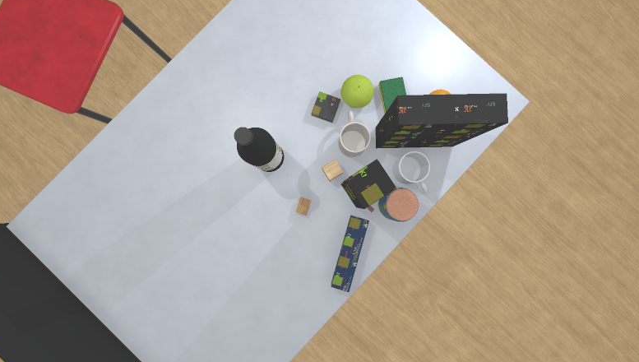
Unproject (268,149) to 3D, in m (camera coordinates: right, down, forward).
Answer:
(-0.101, -0.063, 0.725)

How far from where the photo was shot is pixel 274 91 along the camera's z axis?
938mm

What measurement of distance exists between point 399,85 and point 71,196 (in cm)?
87.1

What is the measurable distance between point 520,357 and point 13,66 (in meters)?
2.403

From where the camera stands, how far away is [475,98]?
2.110ft

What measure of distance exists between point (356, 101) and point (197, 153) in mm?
420

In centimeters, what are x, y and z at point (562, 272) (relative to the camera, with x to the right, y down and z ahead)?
(114.5, 43.2, 170.7)

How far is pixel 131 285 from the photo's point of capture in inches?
36.02

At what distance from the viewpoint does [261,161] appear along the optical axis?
0.736 meters

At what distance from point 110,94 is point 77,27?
1.622 ft

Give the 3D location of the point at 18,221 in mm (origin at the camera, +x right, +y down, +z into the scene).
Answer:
(-754, 102, 928)

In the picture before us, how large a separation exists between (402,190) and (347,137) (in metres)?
0.208

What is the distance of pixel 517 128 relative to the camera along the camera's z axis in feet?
5.735

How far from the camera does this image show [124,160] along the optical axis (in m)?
0.933

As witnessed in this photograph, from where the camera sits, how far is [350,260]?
87.1cm

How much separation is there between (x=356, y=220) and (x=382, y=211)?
0.067 m

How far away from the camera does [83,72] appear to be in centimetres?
132.0

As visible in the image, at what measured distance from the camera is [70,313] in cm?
85.8
